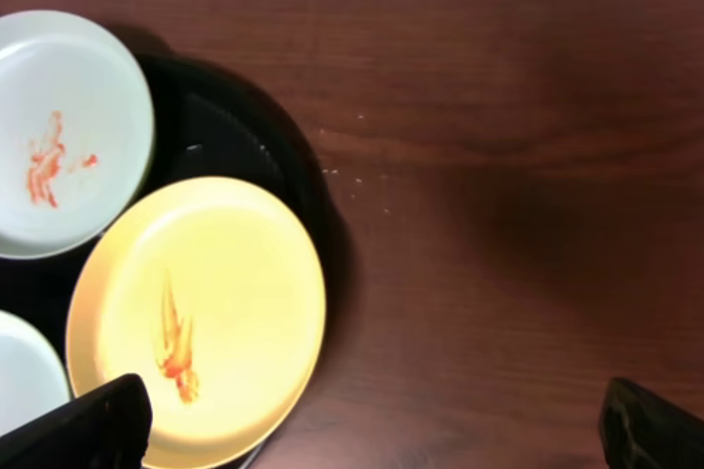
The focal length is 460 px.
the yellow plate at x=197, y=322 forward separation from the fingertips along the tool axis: 185mm
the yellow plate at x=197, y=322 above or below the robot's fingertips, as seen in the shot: Above
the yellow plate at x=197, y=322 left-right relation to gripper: Left
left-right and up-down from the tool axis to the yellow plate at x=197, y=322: 116mm left, 100mm down
